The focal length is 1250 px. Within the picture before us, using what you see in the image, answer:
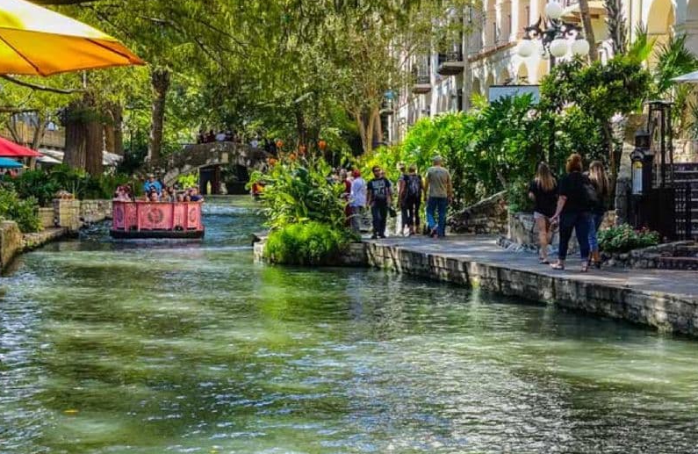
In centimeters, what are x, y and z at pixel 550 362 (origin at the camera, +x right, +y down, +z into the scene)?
(190, 127, 1187)

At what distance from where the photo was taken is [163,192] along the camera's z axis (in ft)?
114

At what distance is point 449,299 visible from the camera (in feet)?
57.5

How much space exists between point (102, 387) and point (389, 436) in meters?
2.90

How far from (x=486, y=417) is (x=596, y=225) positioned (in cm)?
927

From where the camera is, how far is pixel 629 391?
34.1ft

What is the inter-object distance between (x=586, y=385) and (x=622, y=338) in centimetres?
299

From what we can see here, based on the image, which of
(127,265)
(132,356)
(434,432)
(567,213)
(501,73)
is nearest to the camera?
(434,432)

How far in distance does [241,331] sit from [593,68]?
8.76 metres

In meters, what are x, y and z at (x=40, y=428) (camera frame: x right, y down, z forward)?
(-2.15, 1.41, 8.63)

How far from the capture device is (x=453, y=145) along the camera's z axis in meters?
27.4

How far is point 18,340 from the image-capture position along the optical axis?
13.0m

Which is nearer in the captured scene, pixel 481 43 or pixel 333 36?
pixel 333 36

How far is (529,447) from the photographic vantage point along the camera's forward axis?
8.29 m

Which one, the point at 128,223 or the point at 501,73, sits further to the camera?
the point at 501,73

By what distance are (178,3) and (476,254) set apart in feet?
25.2

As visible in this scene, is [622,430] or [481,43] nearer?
[622,430]

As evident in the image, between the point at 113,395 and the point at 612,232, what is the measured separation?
414 inches

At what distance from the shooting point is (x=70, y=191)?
123ft

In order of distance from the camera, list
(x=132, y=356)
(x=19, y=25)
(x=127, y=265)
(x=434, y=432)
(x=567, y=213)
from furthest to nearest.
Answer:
1. (x=127, y=265)
2. (x=567, y=213)
3. (x=132, y=356)
4. (x=434, y=432)
5. (x=19, y=25)

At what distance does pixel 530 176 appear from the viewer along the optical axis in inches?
985

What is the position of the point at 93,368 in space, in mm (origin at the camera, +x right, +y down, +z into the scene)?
(-2319, 1284, 11251)

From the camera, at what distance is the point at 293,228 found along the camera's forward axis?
23836 millimetres
